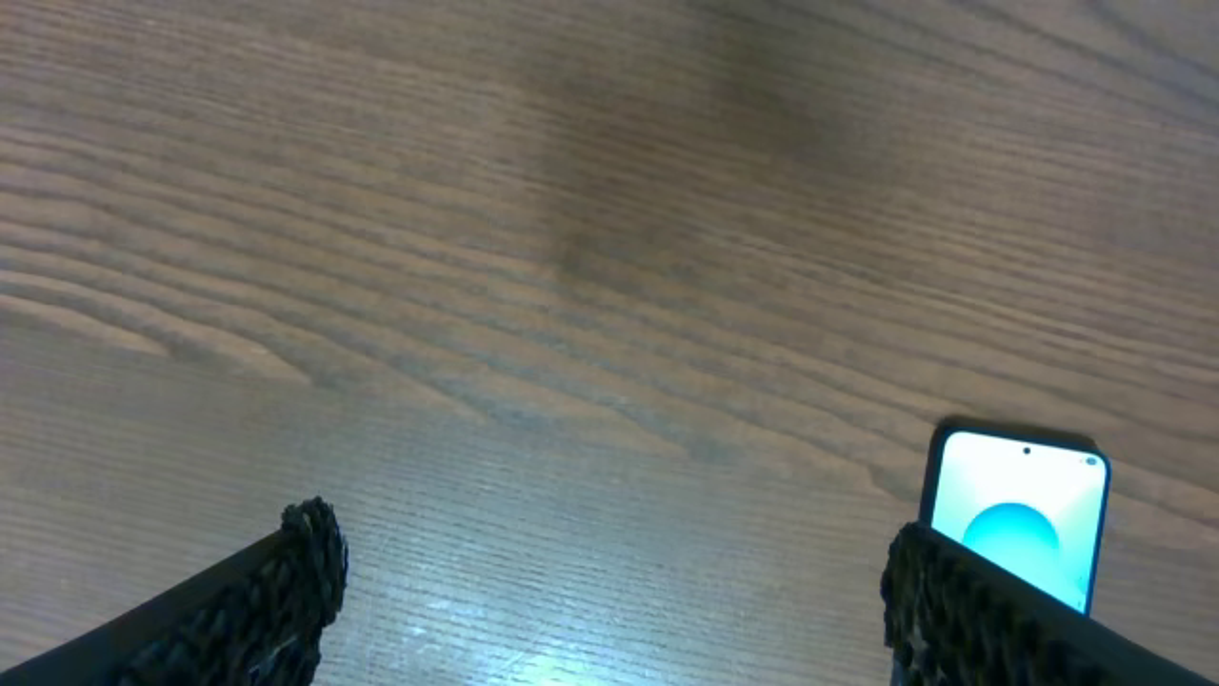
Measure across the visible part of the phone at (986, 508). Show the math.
Actual span ~ 7.7 cm
Endpoints: (923, 499), (1102, 527)
Span in the image = sqrt((1102 - 923)**2 + (527 - 499)**2) = 181 px
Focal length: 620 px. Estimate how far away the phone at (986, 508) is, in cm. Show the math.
Depth = focal length * actual span / span in the image = 620 * 7.7 / 181 = 26.4 cm
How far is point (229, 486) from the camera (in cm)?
25.8
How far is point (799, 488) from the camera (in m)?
0.27
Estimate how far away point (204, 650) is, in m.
0.07
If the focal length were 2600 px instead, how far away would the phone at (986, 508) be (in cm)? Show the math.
Depth = focal length * actual span / span in the image = 2600 * 7.7 / 181 = 110.6 cm
